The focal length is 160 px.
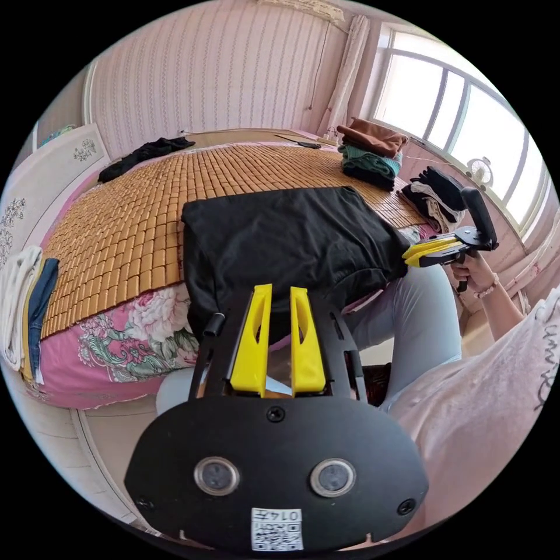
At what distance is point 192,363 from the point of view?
0.202 metres

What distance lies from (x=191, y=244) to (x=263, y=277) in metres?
0.130

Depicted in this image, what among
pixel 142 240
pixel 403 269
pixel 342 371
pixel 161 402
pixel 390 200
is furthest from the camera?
pixel 390 200

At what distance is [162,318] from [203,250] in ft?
0.383

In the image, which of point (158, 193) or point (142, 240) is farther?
point (158, 193)

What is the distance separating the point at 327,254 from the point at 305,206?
0.143 meters

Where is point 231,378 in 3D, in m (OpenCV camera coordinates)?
(-0.021, 0.039, 0.061)

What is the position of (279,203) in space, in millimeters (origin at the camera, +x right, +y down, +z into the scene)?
(-6, -181, 335)

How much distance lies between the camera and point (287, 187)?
1.426 feet

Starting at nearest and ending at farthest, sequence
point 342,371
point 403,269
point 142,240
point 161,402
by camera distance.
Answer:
point 342,371, point 161,402, point 142,240, point 403,269

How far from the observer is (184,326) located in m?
0.198

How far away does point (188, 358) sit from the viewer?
7.83 inches

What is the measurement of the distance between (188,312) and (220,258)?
88 millimetres

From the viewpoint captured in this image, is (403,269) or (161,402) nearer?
(161,402)

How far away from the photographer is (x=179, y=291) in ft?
0.703

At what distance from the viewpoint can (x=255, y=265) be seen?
23.8 cm

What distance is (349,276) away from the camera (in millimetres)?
274

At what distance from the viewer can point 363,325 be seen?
1.801 feet

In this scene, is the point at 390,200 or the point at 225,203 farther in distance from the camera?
the point at 390,200

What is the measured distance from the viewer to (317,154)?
77.0 cm

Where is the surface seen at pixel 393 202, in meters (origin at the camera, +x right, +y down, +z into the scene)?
(0.454, -0.341, 0.528)

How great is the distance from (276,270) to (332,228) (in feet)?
0.543

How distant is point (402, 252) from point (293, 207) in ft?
0.892
